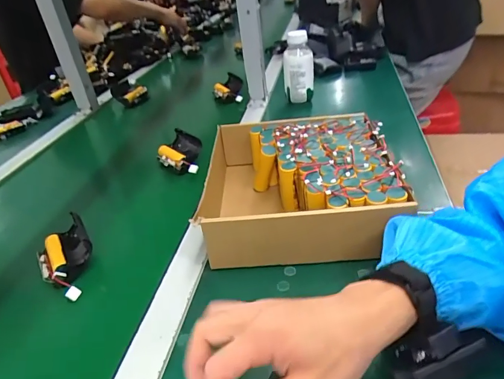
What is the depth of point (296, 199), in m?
0.461
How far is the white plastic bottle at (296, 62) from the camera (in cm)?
79.4
